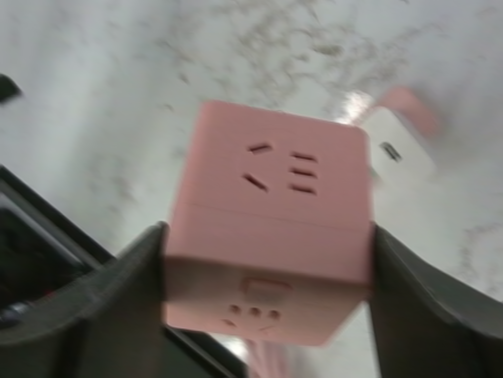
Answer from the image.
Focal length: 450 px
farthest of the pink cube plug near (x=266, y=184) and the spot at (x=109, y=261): the spot at (x=109, y=261)
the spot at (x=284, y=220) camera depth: 129mm
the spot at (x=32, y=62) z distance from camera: 548mm
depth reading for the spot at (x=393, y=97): 326mm
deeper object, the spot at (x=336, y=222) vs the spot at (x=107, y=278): the spot at (x=336, y=222)
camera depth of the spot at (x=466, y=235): 337mm
